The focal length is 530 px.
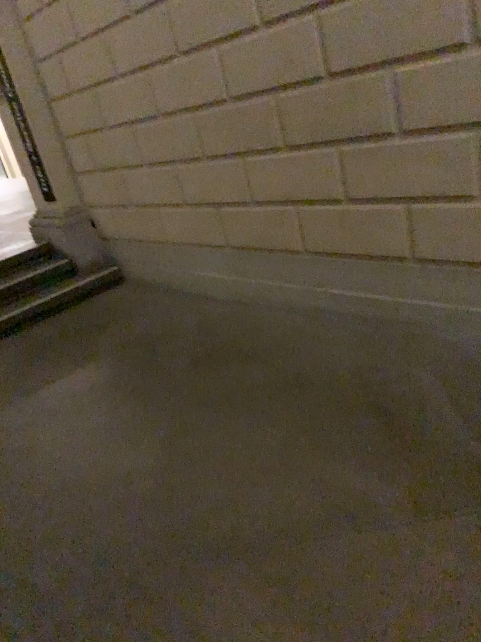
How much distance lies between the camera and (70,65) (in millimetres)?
3709

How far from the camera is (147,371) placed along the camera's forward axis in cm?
286

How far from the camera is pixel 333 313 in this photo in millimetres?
2941

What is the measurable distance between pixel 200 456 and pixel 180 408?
1.31 ft

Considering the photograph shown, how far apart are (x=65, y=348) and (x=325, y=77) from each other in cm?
223

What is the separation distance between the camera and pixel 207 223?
11.2 ft

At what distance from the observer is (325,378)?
239 centimetres

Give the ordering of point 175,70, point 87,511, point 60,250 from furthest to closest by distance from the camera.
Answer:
point 60,250
point 175,70
point 87,511

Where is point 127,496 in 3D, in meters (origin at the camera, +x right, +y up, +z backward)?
(-0.41, -0.67, -1.96)

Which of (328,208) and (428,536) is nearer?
(428,536)

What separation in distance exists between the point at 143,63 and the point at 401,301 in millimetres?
2054

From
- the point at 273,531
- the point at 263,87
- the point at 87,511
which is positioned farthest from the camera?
the point at 263,87

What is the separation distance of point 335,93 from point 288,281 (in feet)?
3.62

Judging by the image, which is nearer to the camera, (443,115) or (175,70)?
(443,115)

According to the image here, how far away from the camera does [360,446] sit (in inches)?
75.5

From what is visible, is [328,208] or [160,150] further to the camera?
[160,150]

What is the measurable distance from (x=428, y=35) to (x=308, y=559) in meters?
1.85

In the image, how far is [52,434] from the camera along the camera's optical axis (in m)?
2.50

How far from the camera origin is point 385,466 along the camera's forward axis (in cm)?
179

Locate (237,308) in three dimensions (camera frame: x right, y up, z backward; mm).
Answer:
(-8, 35, -3326)

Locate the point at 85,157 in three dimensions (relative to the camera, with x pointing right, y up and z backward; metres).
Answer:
(-1.19, 1.21, -4.12)

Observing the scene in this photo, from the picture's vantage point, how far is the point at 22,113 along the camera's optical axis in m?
4.31

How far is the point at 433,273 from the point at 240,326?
3.75 ft
